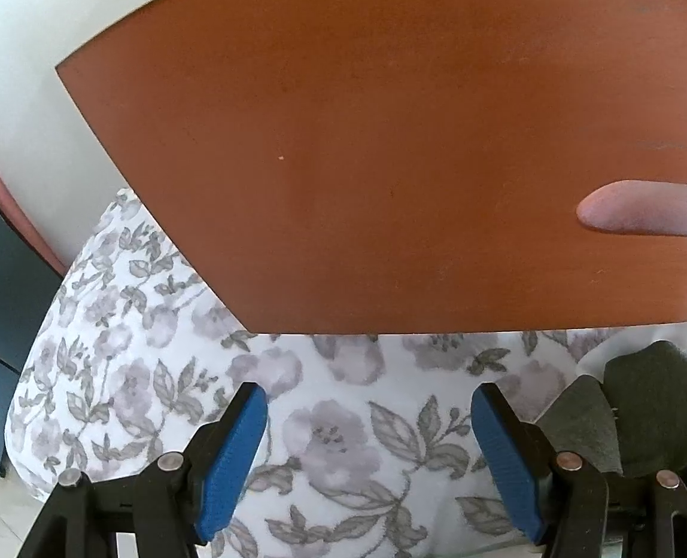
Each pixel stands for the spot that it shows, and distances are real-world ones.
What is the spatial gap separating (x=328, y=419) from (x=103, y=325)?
1.014 feet

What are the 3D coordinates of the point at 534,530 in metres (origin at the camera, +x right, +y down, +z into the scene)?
(0.043, 0.057, 0.060)

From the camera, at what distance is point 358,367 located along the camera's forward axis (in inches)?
10.62

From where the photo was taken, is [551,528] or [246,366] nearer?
[551,528]

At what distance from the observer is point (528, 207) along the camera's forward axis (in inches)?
2.91

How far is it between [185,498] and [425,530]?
0.19 metres

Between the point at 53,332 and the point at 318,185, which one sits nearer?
the point at 318,185

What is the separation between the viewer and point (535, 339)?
246 mm

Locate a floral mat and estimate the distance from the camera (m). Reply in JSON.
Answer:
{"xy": [140, 379], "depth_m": 0.315}

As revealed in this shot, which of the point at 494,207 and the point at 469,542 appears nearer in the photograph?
the point at 494,207

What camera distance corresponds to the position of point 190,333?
13.00 inches

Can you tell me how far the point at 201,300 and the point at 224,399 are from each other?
113mm

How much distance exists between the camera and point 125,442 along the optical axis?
0.28 metres

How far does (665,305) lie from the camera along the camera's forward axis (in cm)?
9.2

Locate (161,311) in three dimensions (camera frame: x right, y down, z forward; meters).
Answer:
(-0.195, 0.033, 0.357)

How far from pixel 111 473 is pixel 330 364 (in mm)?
247

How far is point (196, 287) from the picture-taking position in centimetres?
36.2

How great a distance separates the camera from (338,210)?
84 mm
